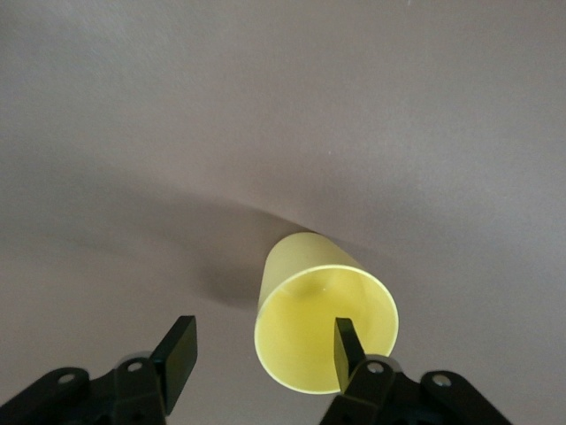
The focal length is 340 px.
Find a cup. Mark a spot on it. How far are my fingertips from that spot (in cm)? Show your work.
Where the fingertips would meet: pixel (264, 346), depth ≈ 16.4 cm
Cup: pixel (313, 283), depth ≈ 25.2 cm
Ahead = object depth − fingertip depth = 25.2 − 16.4 = 8.8 cm
Right of the fingertips ≈ 3.1 cm
Down from the fingertips ≈ -1.3 cm
Straight-line distance = √(ahead² + right² + down²) = √(8.8² + 3.1² + (-1.3)²) = 9.4 cm
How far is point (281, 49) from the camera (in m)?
0.211
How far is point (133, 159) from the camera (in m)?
0.219
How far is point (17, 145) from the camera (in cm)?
21.0
